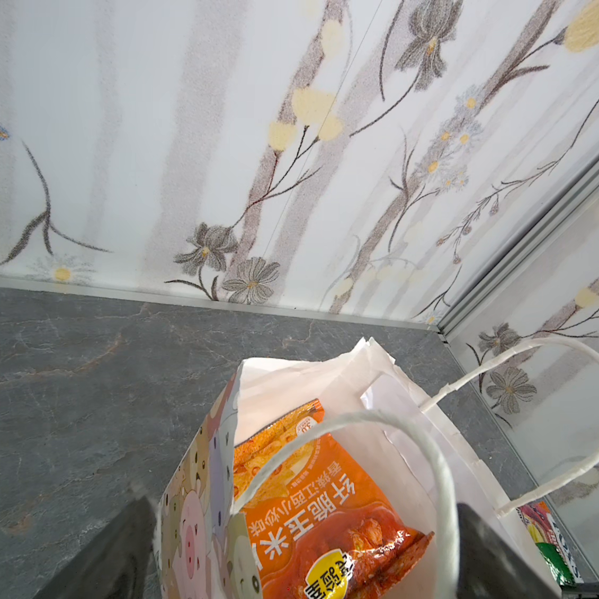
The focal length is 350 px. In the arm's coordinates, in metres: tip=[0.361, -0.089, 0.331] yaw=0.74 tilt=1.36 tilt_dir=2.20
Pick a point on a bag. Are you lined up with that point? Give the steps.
Bag: at (212, 572)
Where the gripper would land if it went straight down: below the picture
Gap right in the picture: about 0.010 m
Gap up in the picture: about 0.018 m
Picture right, in the arm's axes = (cos(yaw), sin(yaw)) = (cos(0.74), sin(0.74)) = (0.738, 0.674)
Picture up, in the arm's axes = (-sin(yaw), cos(yaw)) = (-0.674, 0.738)
Move = gap right * picture right + gap up * picture up = 0.010 * (0.738, 0.674) + 0.018 * (-0.674, 0.738) = (-0.005, 0.020) m
New position = tip + move = (0.361, -0.089) + (-0.005, 0.020) = (0.356, -0.069) m
Distance to move = sqrt((-0.005)^2 + 0.020^2) = 0.021 m
Lined up (within 0.02 m)? 0.021 >= 0.02, so no
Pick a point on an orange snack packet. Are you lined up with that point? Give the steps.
Orange snack packet: at (336, 548)
Where the gripper would land if it went straight down: below the picture
Gap right in the picture: about 0.088 m
Gap up in the picture: about 0.042 m
Picture right, in the arm's axes = (cos(yaw), sin(yaw)) = (cos(0.74), sin(0.74)) = (0.738, 0.674)
Picture up, in the arm's axes = (-sin(yaw), cos(yaw)) = (-0.674, 0.738)
Move = gap right * picture right + gap up * picture up = 0.088 * (0.738, 0.674) + 0.042 * (-0.674, 0.738) = (0.037, 0.090) m
New position = tip + move = (0.361, -0.089) + (0.037, 0.090) = (0.398, 0.001) m
Distance to move = sqrt(0.037^2 + 0.090^2) = 0.097 m
Lined up (within 0.02 m)? 0.097 >= 0.02, so no
